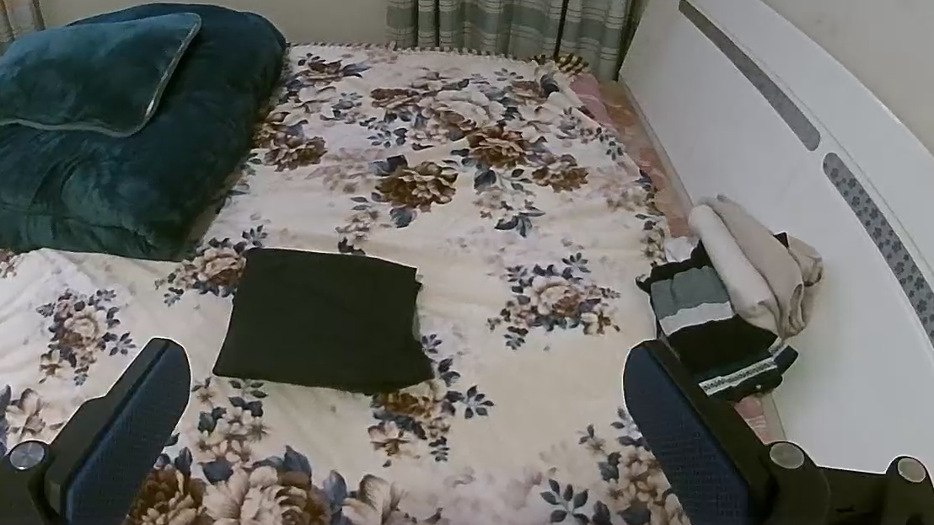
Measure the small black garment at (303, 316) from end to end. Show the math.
Real size ≈ 29.0 cm
Edges: (232, 308), (416, 331)
Apparent size = √((416 − 232)² + (331 − 308)²) = 185 px
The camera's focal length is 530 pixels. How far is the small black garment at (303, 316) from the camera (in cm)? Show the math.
Depth = focal length × real size ÷ apparent size = 530 × 29.0 ÷ 185 = 83.1 cm
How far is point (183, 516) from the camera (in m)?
0.536
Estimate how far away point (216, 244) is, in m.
0.919
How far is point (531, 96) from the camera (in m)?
1.303
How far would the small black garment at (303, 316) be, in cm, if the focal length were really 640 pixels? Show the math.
Depth = focal length × real size ÷ apparent size = 640 × 29.0 ÷ 185 = 100.3 cm
